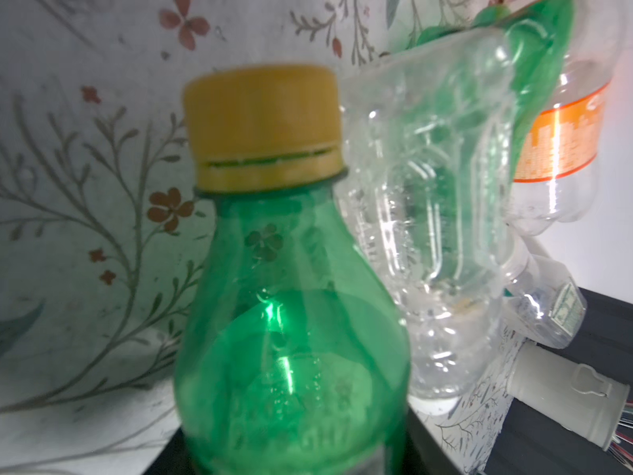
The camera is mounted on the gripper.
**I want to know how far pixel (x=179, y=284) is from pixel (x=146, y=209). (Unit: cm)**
2.5 centimetres

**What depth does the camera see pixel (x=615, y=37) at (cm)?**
15.1 centimetres

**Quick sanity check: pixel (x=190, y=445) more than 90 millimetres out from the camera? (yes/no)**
no

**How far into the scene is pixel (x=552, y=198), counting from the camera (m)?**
0.174 metres

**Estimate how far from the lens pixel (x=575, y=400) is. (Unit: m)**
0.398 metres

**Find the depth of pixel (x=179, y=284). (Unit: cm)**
8.7 centimetres

